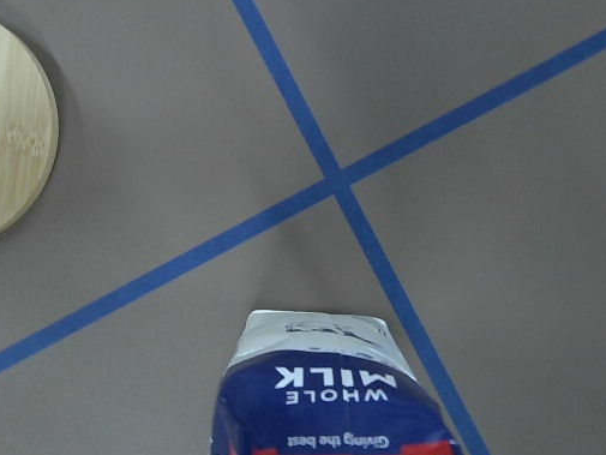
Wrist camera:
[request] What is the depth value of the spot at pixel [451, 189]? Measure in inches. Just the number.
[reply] 12.1
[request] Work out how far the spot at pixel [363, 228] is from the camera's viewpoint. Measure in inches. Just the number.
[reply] 12.1
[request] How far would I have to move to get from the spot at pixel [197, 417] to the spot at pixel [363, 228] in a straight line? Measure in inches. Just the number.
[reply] 5.4
